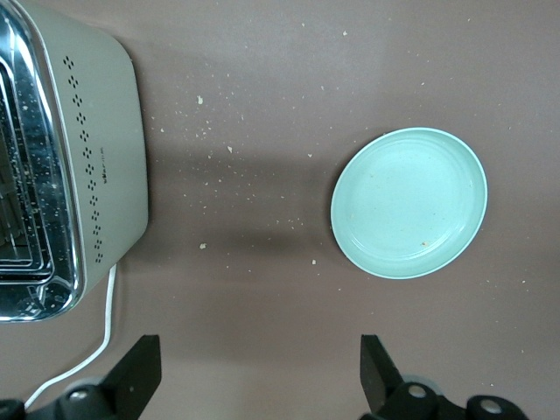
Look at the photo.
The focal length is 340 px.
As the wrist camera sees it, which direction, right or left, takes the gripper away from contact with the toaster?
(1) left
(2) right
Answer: 2
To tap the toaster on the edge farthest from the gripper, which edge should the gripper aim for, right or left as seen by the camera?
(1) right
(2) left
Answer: 2
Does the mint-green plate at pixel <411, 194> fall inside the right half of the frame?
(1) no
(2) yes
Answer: 2
